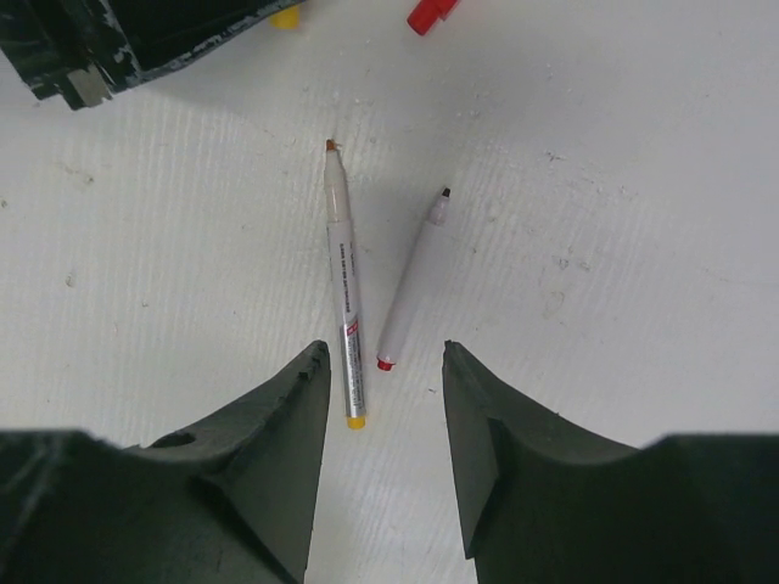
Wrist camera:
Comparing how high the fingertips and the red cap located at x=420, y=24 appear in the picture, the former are lower.
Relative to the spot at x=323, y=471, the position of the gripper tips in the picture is higher.
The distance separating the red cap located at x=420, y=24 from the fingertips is 12.4 centimeters.
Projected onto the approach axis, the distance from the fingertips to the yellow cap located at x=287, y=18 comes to 11.1 centimeters.
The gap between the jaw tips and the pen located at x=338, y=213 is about 8.0 centimeters.
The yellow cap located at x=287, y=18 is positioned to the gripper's left.
